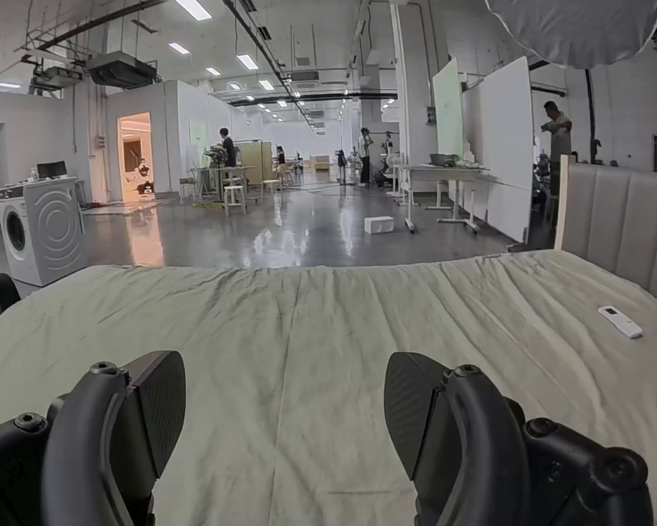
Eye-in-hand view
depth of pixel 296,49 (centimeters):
668.7
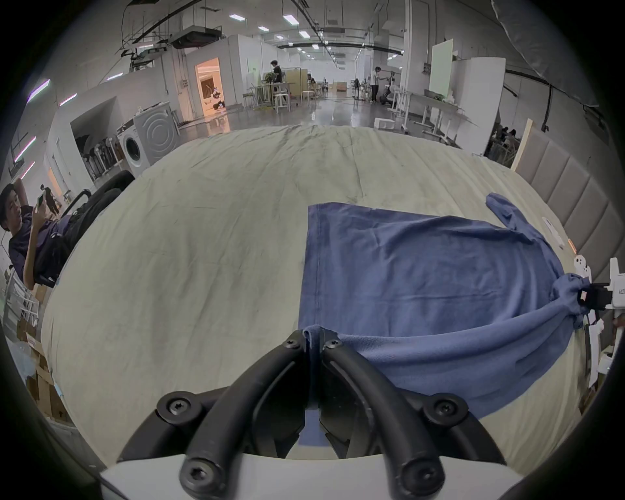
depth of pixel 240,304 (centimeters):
19.0
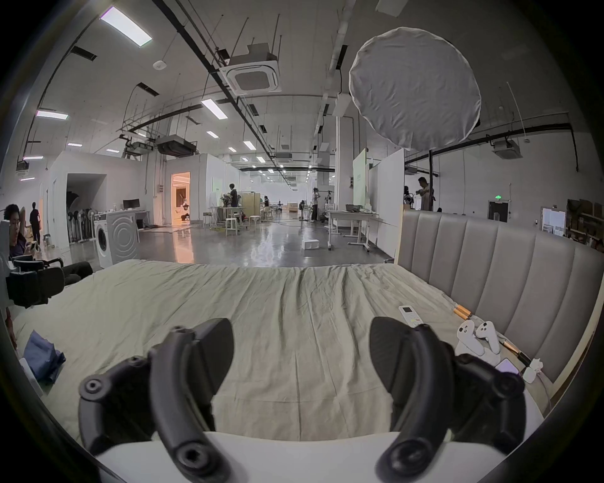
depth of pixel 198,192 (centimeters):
621.0
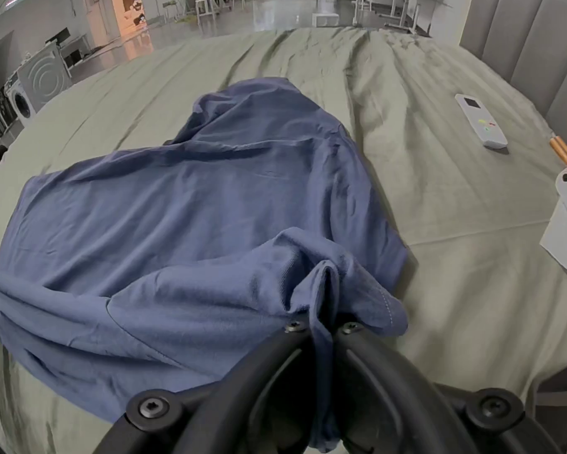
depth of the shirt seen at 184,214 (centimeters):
22.5
